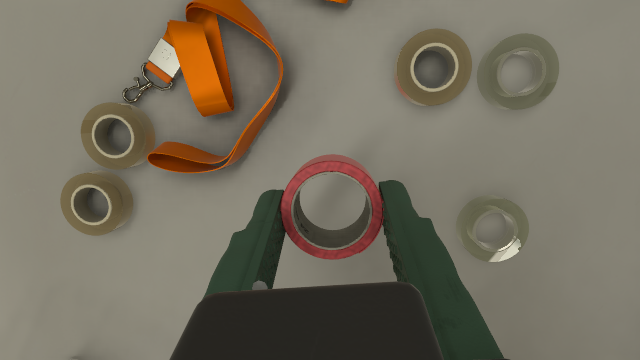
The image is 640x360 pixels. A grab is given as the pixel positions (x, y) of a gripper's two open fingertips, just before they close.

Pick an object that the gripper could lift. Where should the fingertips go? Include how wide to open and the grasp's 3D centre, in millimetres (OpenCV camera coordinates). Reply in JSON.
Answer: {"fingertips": [[412, 32], [445, 106]], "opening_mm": 50, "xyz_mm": [69, -69, 224]}

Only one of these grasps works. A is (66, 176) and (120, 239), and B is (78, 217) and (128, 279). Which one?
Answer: A

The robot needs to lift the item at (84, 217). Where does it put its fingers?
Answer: [[86, 168], [116, 234]]

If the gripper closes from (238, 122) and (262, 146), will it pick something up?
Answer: Yes

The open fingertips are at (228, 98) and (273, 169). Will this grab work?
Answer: No

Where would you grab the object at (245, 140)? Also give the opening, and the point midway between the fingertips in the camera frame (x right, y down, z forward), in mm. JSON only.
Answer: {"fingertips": [[239, 111], [274, 136]], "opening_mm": 27, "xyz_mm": [-41, -37, 235]}

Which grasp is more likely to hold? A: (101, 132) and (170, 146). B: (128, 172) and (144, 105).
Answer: B

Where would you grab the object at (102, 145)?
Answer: [[116, 97], [130, 172]]

